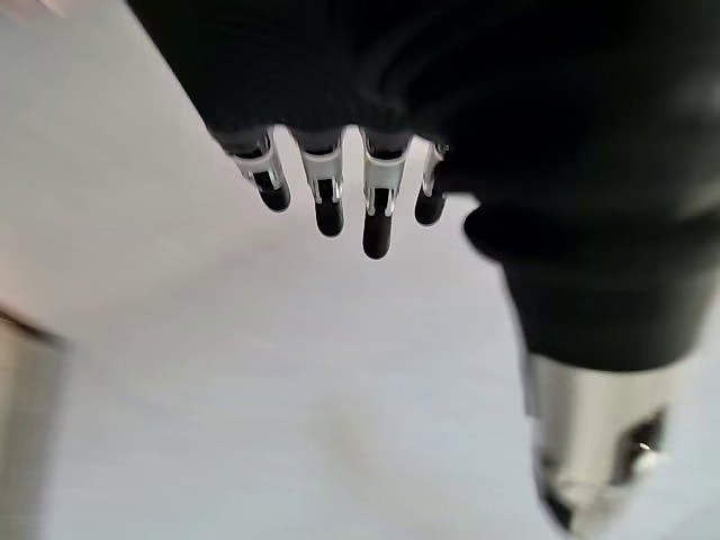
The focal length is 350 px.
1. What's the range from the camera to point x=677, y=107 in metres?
about 0.090 metres
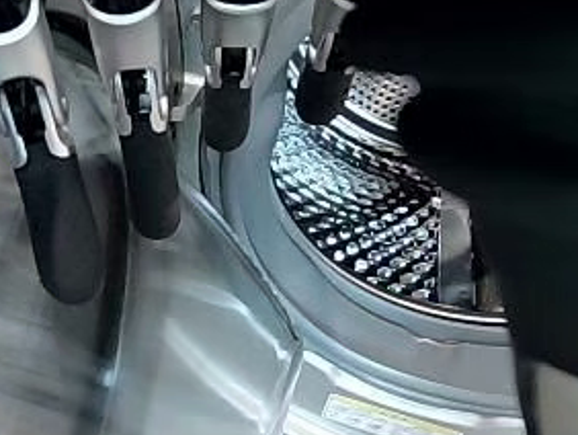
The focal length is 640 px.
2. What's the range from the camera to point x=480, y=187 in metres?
about 0.069 metres
